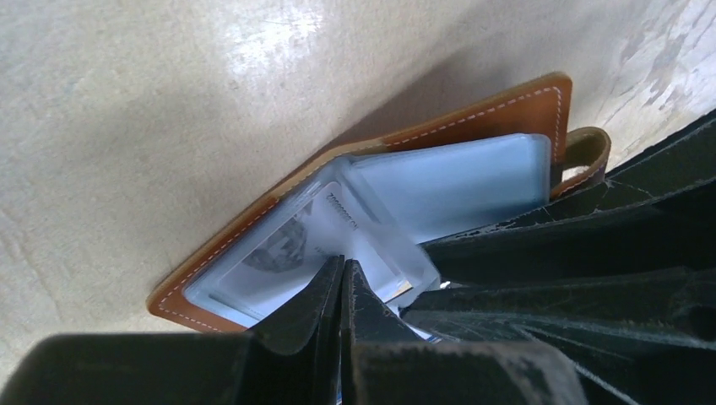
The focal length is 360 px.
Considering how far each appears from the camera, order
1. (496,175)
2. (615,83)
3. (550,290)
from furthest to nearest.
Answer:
(615,83) → (496,175) → (550,290)

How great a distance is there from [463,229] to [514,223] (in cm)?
2.0

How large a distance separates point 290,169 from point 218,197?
0.03 metres

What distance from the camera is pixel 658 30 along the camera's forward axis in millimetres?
188

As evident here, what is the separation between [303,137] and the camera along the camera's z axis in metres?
0.12

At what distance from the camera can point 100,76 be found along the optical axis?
8.2 centimetres

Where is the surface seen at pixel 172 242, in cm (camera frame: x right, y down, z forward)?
(-6.2, 1.2, 11.7)

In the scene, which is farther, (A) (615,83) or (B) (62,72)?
(A) (615,83)

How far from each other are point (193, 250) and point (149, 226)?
18 millimetres

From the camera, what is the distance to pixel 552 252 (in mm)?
121

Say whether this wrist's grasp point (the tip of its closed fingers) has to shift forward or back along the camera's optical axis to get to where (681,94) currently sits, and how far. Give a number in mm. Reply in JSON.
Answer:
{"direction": "forward", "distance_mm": 103}

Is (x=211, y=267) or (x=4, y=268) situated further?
(x=211, y=267)

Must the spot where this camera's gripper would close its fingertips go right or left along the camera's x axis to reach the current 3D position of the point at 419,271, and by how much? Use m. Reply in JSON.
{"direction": "right", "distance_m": 0.029}

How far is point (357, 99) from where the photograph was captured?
0.395ft

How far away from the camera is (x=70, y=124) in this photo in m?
0.08

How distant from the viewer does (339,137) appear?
0.13 metres

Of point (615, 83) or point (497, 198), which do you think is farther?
point (615, 83)

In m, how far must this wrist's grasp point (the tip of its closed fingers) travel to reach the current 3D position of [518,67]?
0.11

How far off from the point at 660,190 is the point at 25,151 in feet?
0.55

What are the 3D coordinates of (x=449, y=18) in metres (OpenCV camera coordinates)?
(0.028, -0.062, 0.119)

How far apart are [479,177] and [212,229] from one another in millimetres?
92

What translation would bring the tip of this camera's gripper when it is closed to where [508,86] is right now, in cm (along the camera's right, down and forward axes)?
(7.0, -7.5, 0.6)

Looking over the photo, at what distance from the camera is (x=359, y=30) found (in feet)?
0.35

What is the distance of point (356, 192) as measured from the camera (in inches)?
5.14

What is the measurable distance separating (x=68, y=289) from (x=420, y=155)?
0.382 feet

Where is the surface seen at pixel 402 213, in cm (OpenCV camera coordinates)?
(1.4, 0.3, 13.6)

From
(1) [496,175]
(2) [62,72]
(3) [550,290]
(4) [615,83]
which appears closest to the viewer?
(2) [62,72]
